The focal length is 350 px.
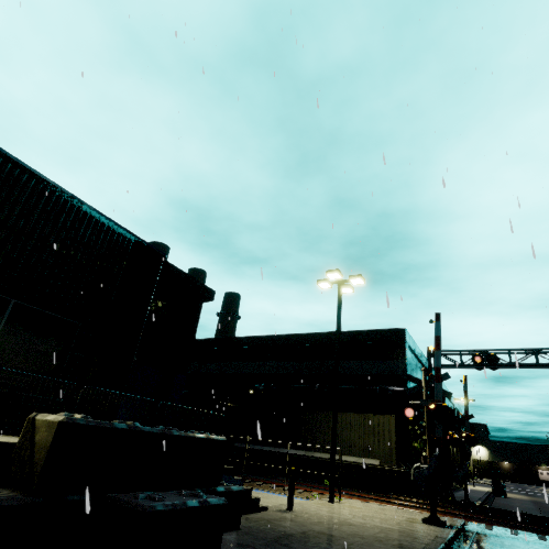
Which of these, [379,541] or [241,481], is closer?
[379,541]

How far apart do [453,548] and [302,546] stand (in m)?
5.31

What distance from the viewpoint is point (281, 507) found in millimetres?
11566

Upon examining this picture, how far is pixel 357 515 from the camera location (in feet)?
38.7

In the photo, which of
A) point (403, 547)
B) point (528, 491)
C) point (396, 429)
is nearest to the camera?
point (403, 547)

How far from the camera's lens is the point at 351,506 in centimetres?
1368

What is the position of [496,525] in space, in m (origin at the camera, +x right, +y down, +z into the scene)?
(8.37, 9.44, 12.97)

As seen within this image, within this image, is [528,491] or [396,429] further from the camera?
[528,491]

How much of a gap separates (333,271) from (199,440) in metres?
11.5

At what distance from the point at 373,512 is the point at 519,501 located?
29.1 metres

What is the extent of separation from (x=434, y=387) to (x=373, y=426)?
8.25m

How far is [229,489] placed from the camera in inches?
315

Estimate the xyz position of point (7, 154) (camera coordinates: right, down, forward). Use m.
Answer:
(-5.35, -2.39, 7.25)

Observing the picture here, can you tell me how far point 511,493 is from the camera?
4293 cm

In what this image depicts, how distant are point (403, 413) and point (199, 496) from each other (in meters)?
9.82

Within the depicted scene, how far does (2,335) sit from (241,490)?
20.1ft

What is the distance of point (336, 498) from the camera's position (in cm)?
1534

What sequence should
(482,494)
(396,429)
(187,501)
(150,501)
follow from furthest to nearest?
1. (482,494)
2. (396,429)
3. (187,501)
4. (150,501)

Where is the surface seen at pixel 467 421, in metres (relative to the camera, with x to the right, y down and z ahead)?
(12.65, 9.69, 22.63)

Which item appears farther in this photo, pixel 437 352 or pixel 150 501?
pixel 437 352

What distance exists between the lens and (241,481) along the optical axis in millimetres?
9862

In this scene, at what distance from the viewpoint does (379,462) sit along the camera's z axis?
19.5 m

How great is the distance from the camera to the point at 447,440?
22.6 meters
